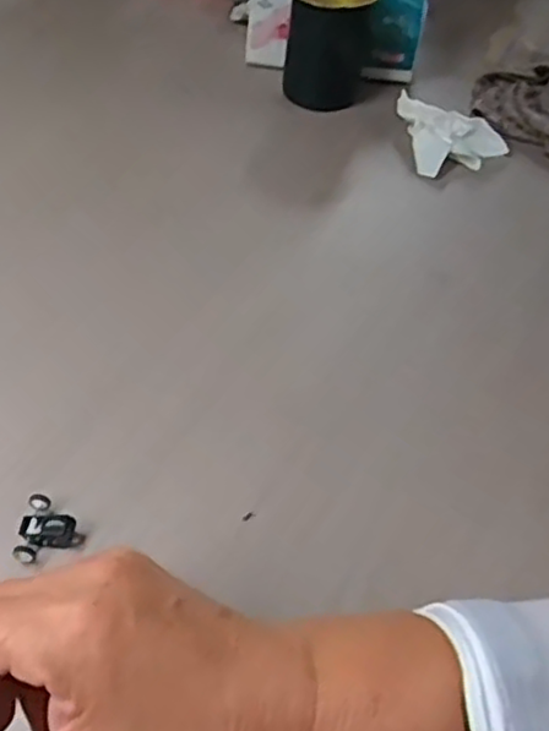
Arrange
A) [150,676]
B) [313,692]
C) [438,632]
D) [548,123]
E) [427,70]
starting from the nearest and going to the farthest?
[150,676] → [313,692] → [438,632] → [548,123] → [427,70]

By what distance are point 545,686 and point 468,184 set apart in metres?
0.437

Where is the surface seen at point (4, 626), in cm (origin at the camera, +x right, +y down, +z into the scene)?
(-8.6, 8.1, 24.6)

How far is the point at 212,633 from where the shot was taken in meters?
0.274

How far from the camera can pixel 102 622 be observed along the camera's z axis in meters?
0.247

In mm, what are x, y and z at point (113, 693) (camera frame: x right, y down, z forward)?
(-50, 99, 244)

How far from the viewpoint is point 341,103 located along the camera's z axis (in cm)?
72.3

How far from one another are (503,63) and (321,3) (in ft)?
0.587

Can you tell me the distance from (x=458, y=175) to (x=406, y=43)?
0.499 ft

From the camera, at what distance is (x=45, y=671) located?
0.241 metres

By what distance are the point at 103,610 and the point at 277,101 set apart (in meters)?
0.550

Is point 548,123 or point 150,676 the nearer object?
point 150,676

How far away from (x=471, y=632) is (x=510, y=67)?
55.7 cm

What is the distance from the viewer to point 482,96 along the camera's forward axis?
69.9cm

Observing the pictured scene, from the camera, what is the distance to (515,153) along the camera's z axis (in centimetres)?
65.6

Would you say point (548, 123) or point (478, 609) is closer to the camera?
point (478, 609)

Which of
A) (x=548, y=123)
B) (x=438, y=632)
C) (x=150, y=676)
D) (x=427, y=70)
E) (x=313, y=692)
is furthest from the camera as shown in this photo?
(x=427, y=70)

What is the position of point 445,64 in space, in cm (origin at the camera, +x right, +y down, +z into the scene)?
(16.1, -28.7, 71.9)

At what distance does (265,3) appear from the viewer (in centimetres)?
67.8

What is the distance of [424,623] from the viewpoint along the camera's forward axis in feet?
1.019

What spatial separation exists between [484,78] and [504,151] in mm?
105

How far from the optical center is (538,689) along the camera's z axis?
0.936ft

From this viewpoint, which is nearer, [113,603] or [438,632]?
[113,603]
